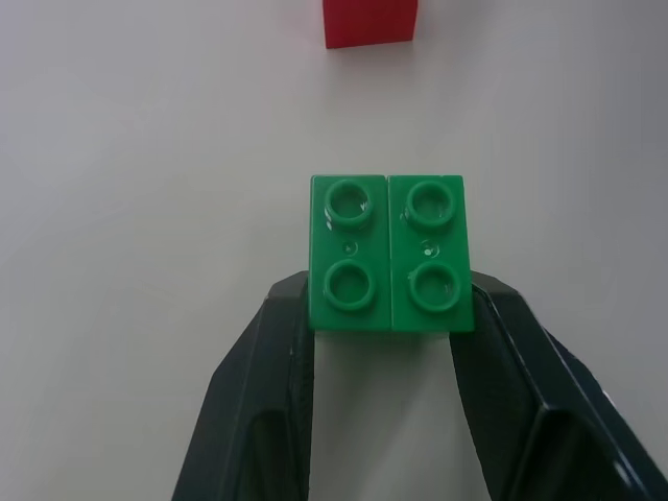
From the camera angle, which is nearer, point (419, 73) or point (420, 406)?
point (420, 406)

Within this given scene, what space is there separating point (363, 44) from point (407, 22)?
1.6cm

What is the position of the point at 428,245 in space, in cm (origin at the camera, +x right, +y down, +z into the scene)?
(1.9, -0.1, 8.3)

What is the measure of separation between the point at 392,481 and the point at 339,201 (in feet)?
0.21

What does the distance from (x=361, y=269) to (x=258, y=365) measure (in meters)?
0.03

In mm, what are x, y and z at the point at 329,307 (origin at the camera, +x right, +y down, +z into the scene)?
(-1, 11, 80)

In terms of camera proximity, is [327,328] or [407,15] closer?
[327,328]

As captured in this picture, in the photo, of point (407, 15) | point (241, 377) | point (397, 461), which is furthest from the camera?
point (407, 15)

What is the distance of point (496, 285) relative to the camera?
8.3cm

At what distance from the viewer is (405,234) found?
0.274 ft

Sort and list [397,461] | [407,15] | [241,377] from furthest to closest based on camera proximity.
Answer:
1. [407,15]
2. [397,461]
3. [241,377]

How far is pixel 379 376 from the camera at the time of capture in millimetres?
100

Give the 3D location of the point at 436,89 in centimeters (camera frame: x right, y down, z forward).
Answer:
(3.4, -5.4, 13.5)

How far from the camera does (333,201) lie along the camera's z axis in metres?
0.09

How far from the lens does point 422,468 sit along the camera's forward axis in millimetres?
92

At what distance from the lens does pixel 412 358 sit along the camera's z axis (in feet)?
0.33

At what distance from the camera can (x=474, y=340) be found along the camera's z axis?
81 millimetres

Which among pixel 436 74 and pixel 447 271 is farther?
pixel 436 74

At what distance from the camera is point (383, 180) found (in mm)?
86

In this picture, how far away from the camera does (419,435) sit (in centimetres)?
9.4

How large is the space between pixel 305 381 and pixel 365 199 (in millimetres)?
37

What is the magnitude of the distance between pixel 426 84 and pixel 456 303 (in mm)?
87

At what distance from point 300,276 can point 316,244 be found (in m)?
0.01
